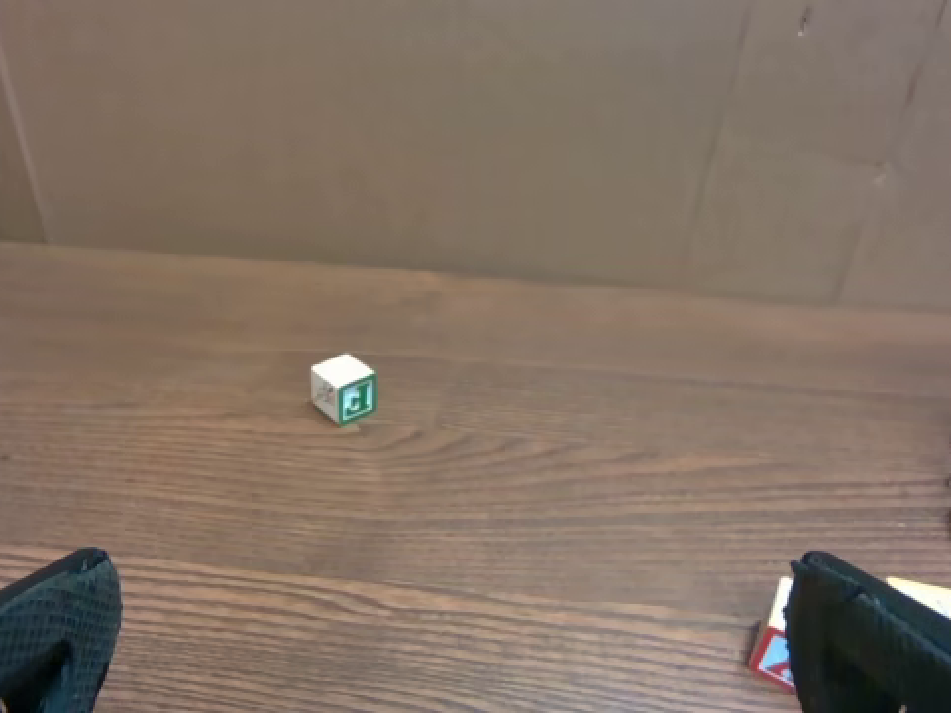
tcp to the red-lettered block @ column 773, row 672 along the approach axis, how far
4.4in.
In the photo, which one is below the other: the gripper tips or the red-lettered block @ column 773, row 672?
The red-lettered block @ column 773, row 672.
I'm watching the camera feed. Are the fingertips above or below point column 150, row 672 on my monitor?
Above.
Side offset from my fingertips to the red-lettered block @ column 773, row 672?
5.4in to the right.
